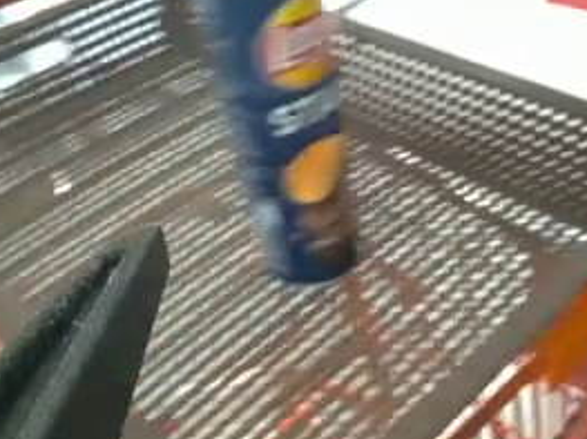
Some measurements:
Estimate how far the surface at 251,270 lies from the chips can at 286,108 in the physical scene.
About 13.2 cm
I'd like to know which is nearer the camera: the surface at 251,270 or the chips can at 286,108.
The chips can at 286,108
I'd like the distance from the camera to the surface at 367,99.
About 56.0 cm
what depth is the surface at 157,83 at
About 67.2 cm
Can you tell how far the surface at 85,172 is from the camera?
About 60.0 cm
